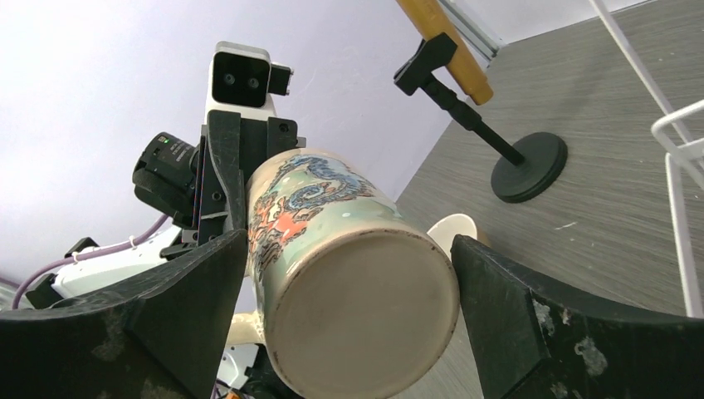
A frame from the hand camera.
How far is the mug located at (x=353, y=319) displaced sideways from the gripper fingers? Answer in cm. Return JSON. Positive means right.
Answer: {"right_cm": 0.3}
